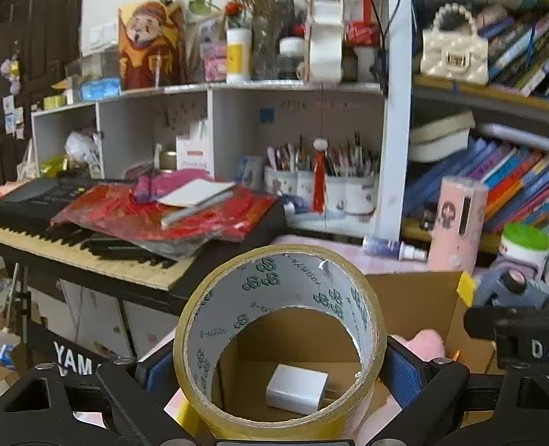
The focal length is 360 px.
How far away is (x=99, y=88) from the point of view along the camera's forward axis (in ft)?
3.063

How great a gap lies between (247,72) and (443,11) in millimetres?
435

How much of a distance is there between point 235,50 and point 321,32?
0.262 metres

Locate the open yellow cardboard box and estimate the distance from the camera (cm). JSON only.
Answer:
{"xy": [429, 294], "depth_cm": 33.6}

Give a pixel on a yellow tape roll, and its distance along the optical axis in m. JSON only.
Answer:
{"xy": [332, 289], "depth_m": 0.154}

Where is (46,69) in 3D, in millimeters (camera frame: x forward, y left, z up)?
(1303, 1040, 724)

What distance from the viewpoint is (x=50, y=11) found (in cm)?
120.2

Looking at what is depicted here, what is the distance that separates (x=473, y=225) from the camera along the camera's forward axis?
513 mm

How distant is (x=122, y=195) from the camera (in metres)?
0.749

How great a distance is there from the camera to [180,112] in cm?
109.8

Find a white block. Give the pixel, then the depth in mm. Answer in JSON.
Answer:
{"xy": [297, 388], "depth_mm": 303}

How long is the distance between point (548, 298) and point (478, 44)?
1.756ft

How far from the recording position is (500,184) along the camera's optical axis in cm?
61.9

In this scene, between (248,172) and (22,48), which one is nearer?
(248,172)

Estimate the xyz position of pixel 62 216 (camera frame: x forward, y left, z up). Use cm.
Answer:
(72.9, 48.8, 2.3)

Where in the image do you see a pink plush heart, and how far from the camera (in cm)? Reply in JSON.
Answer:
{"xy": [426, 343], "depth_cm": 31.5}

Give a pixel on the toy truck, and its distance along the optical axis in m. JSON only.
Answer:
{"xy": [511, 285], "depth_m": 0.157}

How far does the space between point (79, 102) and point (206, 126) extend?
495mm

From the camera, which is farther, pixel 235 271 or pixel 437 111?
pixel 437 111

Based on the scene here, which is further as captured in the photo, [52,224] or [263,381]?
[52,224]

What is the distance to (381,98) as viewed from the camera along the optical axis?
86.6 cm

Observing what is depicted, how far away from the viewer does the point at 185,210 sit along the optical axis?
25.70 inches
